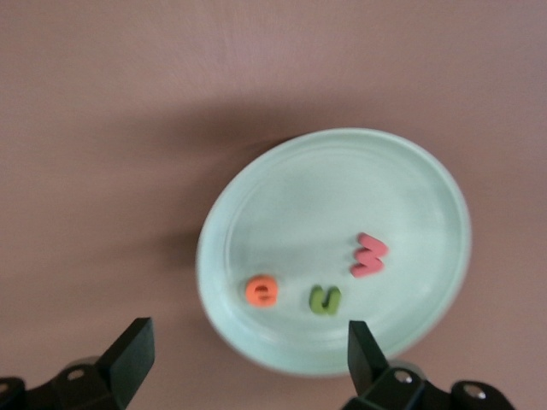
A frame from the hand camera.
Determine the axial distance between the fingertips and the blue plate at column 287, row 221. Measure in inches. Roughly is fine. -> 3 inches from the fingertips.
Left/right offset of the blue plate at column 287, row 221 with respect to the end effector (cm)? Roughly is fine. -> Something like 2 centimetres right.
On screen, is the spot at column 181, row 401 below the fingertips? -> Yes.
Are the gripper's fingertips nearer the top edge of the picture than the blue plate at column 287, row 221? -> No.
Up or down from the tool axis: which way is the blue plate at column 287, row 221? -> You'd move up.
